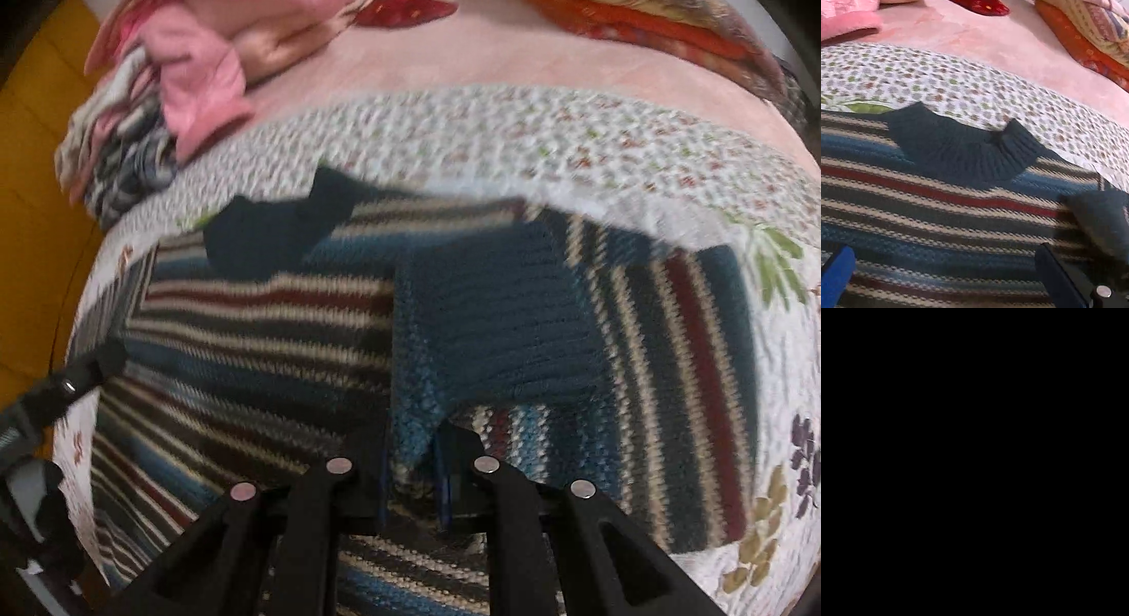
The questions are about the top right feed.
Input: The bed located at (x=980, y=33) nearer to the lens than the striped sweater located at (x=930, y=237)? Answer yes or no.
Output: no
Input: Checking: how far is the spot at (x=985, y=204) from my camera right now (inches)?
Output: 8.6 in
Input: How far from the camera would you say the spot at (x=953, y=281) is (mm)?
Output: 168 mm
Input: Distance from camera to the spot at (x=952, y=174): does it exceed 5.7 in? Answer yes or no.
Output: yes
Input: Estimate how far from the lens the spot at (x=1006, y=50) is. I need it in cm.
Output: 46.2 cm
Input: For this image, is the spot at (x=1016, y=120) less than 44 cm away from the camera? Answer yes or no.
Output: yes
